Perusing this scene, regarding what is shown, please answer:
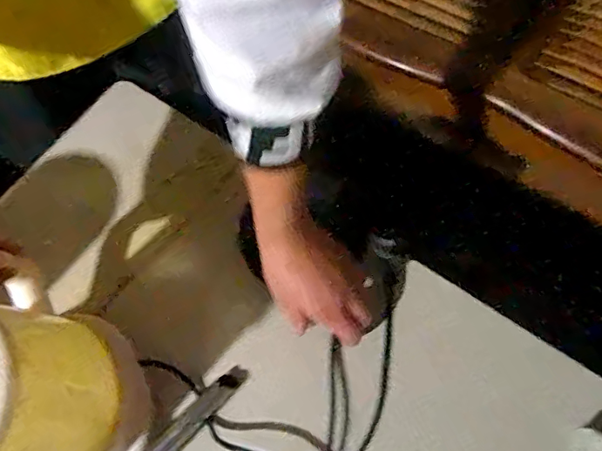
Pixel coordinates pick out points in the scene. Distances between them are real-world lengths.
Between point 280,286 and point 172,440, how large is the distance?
0.186 meters

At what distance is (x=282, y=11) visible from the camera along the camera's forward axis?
0.957ft

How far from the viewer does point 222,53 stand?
312 millimetres

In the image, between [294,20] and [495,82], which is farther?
[495,82]

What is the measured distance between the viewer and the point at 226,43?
30.5 cm

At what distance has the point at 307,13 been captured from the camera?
29.4 cm

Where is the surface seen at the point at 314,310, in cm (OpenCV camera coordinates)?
(1.3, 7.9, 49.0)

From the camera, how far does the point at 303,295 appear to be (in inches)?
19.13

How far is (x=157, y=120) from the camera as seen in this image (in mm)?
654

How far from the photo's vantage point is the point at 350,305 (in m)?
0.494

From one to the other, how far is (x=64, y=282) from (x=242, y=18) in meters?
0.396

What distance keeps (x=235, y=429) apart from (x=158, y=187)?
0.988 ft

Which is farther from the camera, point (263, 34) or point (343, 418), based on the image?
point (343, 418)

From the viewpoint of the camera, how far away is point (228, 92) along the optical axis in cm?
34.2

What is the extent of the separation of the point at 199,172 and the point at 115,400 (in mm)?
287

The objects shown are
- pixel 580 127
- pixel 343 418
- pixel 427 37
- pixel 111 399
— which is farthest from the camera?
pixel 427 37

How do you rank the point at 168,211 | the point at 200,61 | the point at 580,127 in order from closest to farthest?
the point at 200,61 < the point at 168,211 < the point at 580,127

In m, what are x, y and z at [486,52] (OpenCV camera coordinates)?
(0.322, -0.302, 0.879)

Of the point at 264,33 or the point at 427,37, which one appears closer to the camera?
the point at 264,33

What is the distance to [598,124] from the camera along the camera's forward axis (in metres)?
0.783

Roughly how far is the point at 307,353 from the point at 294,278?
198 mm

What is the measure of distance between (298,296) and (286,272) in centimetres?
2.7

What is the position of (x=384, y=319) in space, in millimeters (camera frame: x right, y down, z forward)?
(88, 99, 556)
